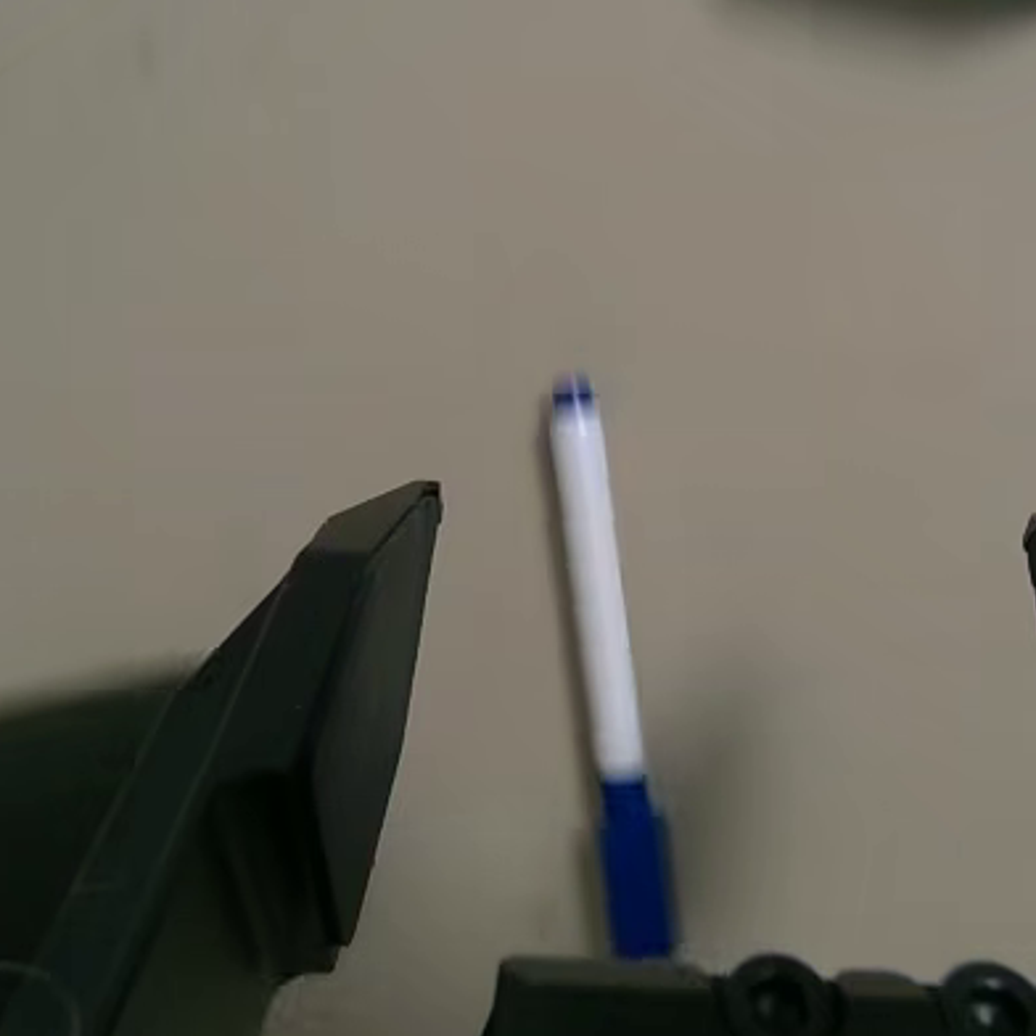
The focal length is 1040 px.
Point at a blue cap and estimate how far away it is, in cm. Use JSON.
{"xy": [632, 833], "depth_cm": 18.7}
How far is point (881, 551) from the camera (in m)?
0.19
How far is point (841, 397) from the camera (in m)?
0.19
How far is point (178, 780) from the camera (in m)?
0.07
